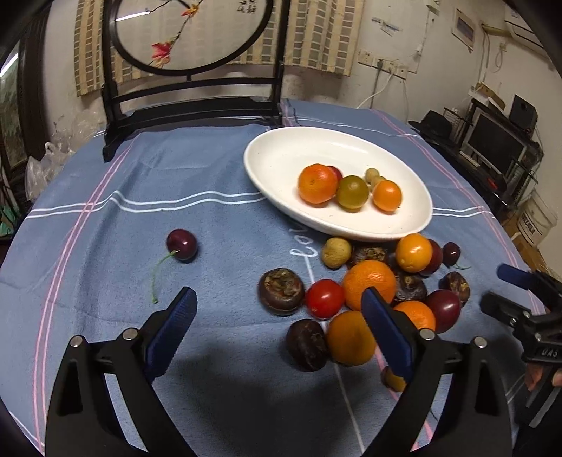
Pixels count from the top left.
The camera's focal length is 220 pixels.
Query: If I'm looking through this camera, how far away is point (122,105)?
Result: Approx. 783 millimetres
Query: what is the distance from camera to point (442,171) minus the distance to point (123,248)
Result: Approx. 195 millimetres
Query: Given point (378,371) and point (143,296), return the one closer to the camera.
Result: Point (378,371)
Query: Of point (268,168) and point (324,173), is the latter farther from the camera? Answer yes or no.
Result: No
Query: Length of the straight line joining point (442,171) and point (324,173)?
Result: Approx. 365 millimetres
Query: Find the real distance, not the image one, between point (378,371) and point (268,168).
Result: Approx. 256 millimetres
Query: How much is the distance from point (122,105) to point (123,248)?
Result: Approx. 1143 millimetres
